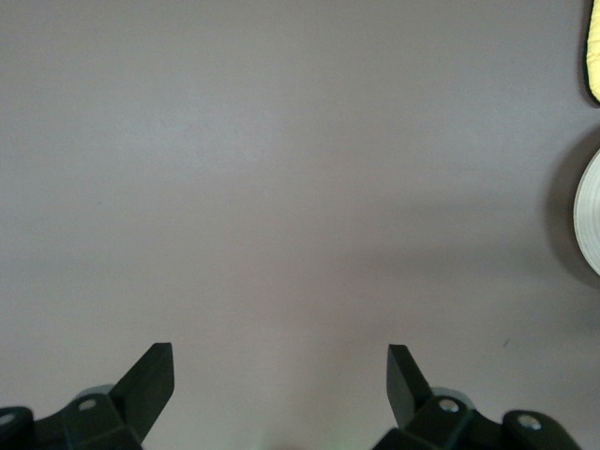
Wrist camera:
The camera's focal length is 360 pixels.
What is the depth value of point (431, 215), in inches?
24.0 inches

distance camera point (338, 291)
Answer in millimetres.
637 millimetres

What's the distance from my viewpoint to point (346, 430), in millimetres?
682 millimetres

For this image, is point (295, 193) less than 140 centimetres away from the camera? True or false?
True

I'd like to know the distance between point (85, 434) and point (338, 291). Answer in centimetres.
56.2 centimetres

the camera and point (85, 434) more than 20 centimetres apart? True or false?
False

